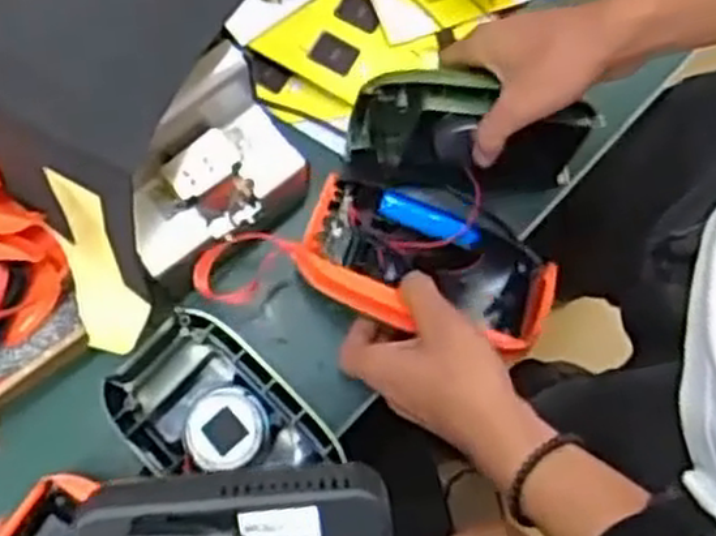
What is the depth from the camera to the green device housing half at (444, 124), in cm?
64.9
